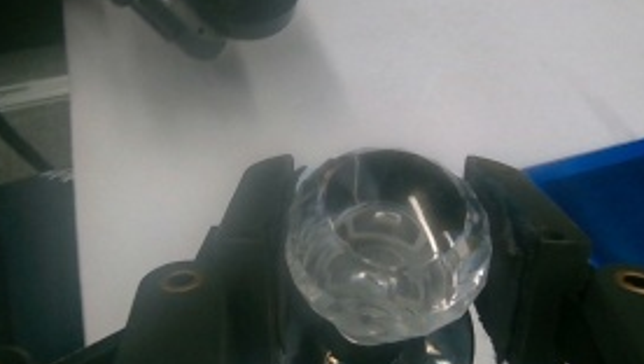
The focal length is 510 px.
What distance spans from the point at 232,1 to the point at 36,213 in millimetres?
147

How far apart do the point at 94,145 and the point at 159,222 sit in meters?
0.058

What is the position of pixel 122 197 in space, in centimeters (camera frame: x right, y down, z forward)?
(-9.0, 0.7, 23.0)

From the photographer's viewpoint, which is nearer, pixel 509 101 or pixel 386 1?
pixel 509 101

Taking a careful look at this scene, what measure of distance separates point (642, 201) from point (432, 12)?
172 millimetres

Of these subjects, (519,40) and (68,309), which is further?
(519,40)

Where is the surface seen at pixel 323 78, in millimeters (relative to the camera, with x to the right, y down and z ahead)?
(1, -58, 283)

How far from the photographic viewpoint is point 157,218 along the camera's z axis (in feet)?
0.735

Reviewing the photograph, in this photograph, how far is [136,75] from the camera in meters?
0.278

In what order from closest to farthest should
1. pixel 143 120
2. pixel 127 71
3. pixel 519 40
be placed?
pixel 143 120 → pixel 127 71 → pixel 519 40

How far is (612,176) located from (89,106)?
0.847 ft

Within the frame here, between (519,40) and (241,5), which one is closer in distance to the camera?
(241,5)

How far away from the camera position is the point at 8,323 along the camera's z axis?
0.733 ft

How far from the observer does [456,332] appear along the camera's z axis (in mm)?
102

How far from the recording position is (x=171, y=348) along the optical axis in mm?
61

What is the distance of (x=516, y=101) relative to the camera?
277 mm

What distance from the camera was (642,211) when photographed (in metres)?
0.217

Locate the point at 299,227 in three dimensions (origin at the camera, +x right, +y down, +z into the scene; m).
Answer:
(-0.004, 0.008, 0.086)

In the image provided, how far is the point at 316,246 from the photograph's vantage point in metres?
0.083

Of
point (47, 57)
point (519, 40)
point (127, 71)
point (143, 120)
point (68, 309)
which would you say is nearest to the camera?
point (68, 309)

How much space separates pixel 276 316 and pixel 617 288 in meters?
0.051

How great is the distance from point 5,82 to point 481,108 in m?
1.183

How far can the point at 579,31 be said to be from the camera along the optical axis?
12.55 inches
